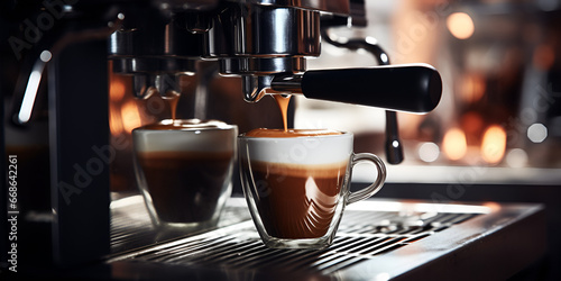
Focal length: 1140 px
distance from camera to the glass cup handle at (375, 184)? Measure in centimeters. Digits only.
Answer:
82.0
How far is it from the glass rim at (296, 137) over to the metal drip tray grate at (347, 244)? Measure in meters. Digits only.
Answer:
0.091
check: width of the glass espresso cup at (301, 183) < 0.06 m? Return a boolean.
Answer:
false
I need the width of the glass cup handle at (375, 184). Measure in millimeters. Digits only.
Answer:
26
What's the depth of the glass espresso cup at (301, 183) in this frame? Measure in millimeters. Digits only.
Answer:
775
